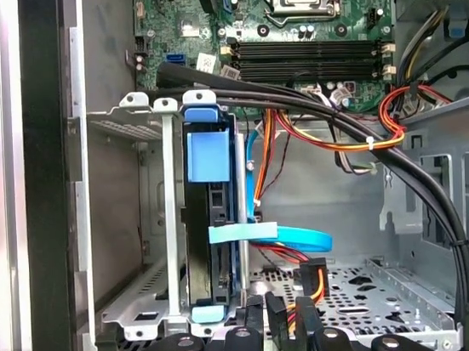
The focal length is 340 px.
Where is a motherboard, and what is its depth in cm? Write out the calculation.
Position in the image: (305, 28)
Edge pixels: (135, 41), (390, 41)
Size in pixels = 390 - 135 = 255 px
Actual size ~ 24.0 cm
Distance = focal length * actual size / size in pixels = 340 * 24.0 / 255 = 32.0 cm
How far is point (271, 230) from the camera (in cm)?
17.1
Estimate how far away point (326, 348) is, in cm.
10.0
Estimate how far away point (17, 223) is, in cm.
33.4
